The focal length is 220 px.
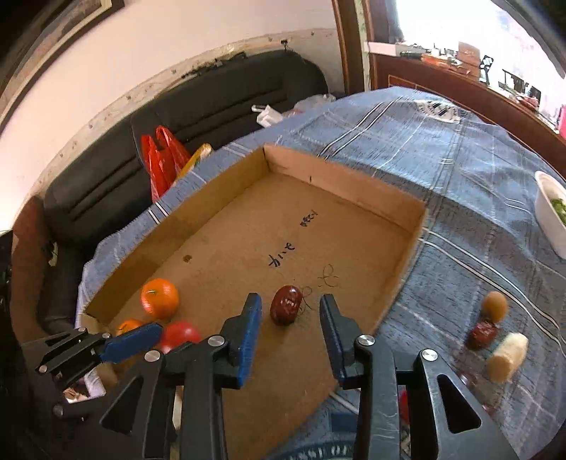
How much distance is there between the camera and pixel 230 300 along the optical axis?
0.174 meters

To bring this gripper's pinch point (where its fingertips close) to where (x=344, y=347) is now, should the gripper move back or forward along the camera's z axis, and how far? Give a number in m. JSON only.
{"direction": "back", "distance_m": 0.055}

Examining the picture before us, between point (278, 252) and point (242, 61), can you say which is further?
point (242, 61)

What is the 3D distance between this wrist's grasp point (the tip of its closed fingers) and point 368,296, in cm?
6.7

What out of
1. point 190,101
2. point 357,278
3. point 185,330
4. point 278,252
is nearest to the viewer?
point 185,330

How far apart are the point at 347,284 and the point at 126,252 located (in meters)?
0.247

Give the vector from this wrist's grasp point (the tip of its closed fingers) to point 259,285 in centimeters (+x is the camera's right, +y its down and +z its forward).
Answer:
(-2.5, -0.2, 5.0)

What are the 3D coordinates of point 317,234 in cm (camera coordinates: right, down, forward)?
(2.6, -0.8, 20.0)

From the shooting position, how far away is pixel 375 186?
187 millimetres

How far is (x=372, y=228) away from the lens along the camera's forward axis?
194mm

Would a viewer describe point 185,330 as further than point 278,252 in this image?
No

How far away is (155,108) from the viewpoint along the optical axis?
2.496 feet

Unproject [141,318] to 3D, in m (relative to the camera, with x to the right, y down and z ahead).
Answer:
(-0.149, 0.076, 0.175)

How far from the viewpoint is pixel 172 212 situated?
0.204 metres

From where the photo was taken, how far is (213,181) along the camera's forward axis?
0.226 meters

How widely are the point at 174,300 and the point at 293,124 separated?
317 mm

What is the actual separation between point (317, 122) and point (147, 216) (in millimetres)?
297

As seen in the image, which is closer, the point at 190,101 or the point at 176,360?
the point at 176,360

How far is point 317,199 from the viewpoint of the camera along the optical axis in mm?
228

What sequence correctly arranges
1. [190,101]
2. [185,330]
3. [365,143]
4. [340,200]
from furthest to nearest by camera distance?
1. [190,101]
2. [365,143]
3. [340,200]
4. [185,330]

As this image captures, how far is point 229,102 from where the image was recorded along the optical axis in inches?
34.02

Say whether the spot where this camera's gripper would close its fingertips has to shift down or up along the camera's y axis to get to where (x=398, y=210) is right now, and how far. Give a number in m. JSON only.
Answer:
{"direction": "up", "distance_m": 0.067}

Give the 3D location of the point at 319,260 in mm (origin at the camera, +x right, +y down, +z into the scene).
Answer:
(26, 15, 184)

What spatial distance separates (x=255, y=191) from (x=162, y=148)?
81.8 centimetres

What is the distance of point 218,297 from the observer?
0.582 ft

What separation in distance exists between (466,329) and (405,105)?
410 mm

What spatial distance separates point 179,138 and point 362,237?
39.88 inches
